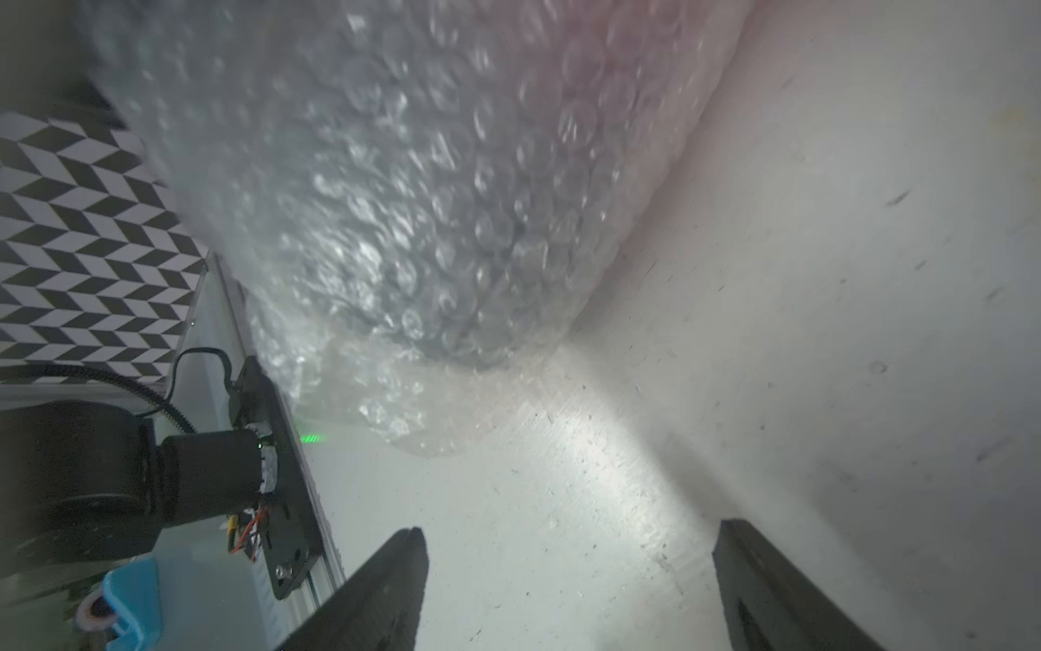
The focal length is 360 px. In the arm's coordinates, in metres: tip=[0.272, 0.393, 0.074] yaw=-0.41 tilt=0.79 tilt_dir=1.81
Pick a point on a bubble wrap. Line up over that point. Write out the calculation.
Bubble wrap: pixel (413, 159)
Spot straight below the gripper: (610, 493)
Error right in the picture: about -0.004 m
Error up in the picture: about 0.079 m
Picture right, in the arm's axes = (cos(yaw), sin(yaw)) = (cos(-0.41), sin(-0.41)) = (0.917, -0.399)
Picture up, in the arm's axes = (-sin(yaw), cos(yaw)) = (0.399, 0.917)
Move = error right * picture right + error up * picture up = -0.004 * (0.917, -0.399) + 0.079 * (0.399, 0.917) = (0.028, 0.074) m
New position = tip + move = (0.272, 0.393) + (0.028, 0.074) = (0.300, 0.467) m
Length of the move = sqrt(0.028^2 + 0.074^2) = 0.079 m
Lined up already (within 0.02 m)? 0.079 >= 0.02, so no
